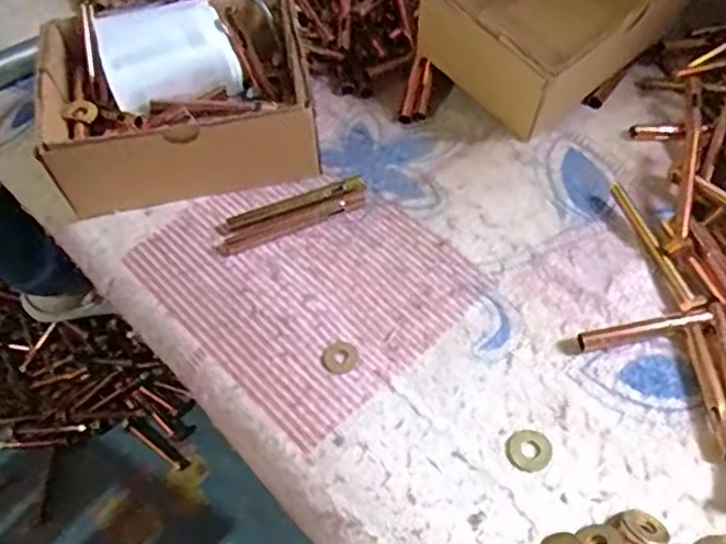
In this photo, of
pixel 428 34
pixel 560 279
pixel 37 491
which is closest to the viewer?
pixel 560 279

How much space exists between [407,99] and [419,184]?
0.092 m

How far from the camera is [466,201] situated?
1.647 feet

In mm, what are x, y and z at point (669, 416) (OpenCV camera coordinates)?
(183, 86, 405)

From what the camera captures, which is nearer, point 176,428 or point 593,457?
point 593,457

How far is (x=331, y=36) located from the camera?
1.955 feet

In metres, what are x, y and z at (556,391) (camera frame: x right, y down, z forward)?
(0.119, 0.073, 0.418)

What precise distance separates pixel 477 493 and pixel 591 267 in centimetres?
18.0

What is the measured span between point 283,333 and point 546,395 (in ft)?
0.553

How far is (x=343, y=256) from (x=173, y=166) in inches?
5.27

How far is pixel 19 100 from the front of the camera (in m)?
0.594

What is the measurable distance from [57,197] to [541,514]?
40.0 centimetres

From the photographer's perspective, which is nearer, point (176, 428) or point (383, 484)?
point (383, 484)

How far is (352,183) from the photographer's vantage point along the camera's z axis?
511 mm

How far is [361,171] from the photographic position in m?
0.534

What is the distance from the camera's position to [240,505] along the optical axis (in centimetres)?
89.3

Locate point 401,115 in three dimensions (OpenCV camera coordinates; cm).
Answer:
(3.2, -12.7, 56.7)

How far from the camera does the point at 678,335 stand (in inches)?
16.93

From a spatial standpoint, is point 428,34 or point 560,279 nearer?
point 560,279

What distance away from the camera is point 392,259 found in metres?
0.478

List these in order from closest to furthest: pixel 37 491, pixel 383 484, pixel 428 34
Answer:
pixel 383 484, pixel 428 34, pixel 37 491

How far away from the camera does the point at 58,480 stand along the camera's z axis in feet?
3.019

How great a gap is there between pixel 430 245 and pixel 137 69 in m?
0.240
